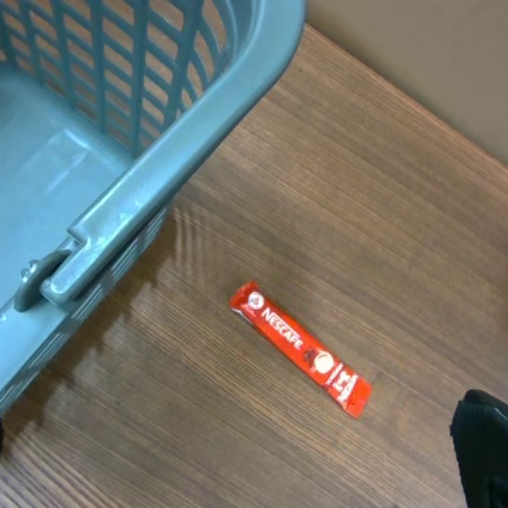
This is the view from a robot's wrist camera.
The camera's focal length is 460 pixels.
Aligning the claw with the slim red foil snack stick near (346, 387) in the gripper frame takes 10.8 cm right and 22.2 cm down.
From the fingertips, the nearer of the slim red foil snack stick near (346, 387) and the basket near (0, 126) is the slim red foil snack stick.
